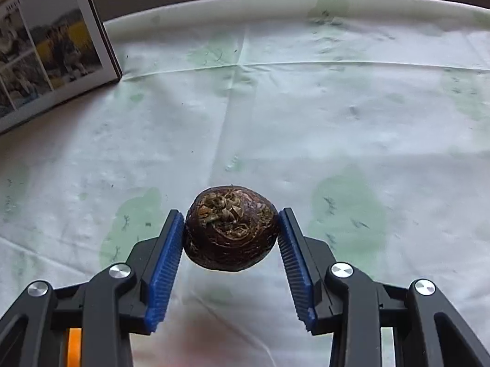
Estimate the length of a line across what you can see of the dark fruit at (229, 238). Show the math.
Physical size ≈ 3.6 cm
Opposite edges: (226, 271), (236, 186)
Size in the image = √((236 − 226)² + (271 − 186)²) = 86 px
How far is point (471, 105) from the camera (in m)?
0.16
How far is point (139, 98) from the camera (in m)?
0.25
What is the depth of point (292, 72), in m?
0.22
